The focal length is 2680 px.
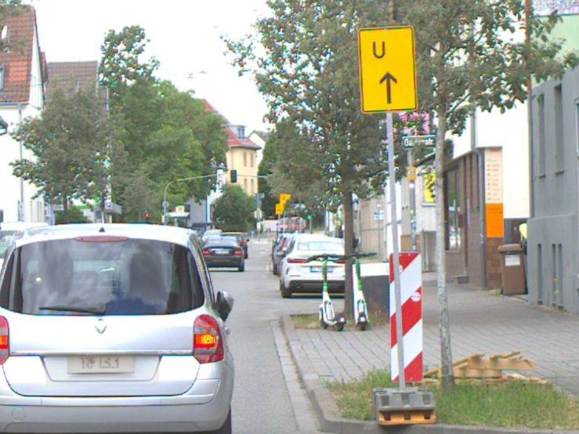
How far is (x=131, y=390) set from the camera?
16.1m

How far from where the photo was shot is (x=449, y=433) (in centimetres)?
1990

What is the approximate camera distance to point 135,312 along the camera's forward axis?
53.1 feet

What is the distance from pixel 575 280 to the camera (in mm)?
46450

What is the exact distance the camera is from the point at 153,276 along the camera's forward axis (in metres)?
16.3

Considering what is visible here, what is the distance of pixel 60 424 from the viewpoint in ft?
52.9

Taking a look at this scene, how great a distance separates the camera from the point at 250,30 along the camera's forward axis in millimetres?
45204
